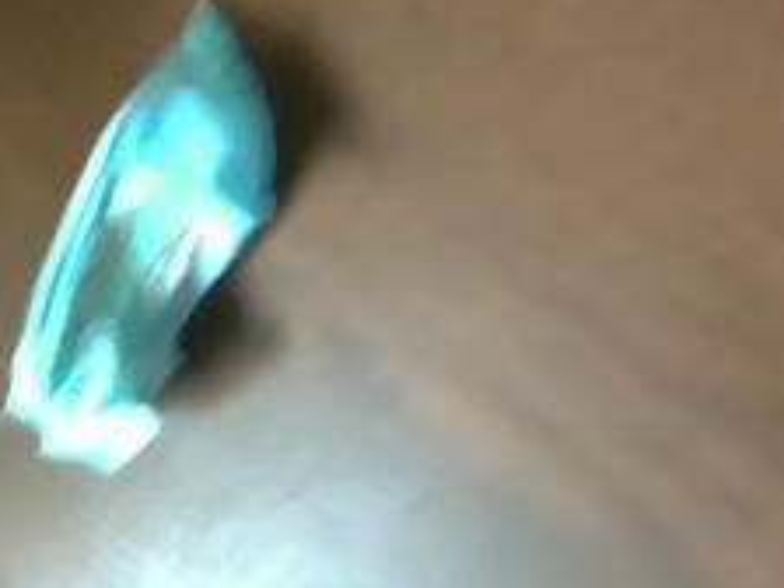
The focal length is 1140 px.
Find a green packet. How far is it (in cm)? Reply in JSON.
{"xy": [173, 204], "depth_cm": 28.2}
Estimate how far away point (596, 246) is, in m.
0.283
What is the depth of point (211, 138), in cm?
28.4
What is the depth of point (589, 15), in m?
0.282
